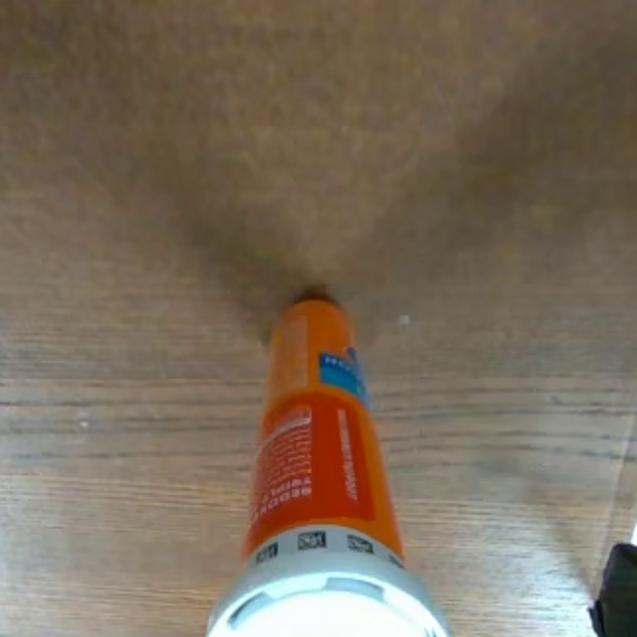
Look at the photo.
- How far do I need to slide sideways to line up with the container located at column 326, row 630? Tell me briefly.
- Roughly 0.005 m right for the container located at column 326, row 630.
